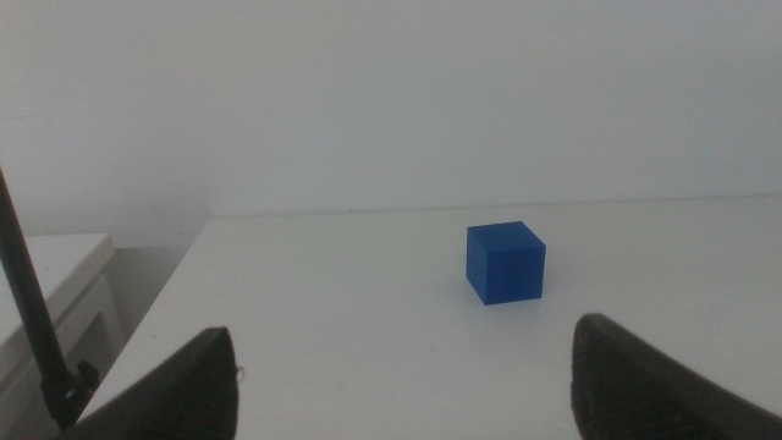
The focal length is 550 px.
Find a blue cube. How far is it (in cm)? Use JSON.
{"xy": [506, 262], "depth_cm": 44.9}
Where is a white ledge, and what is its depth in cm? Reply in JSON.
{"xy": [55, 264], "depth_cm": 55.9}
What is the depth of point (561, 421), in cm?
34.8
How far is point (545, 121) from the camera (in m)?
0.609
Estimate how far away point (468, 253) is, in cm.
48.8
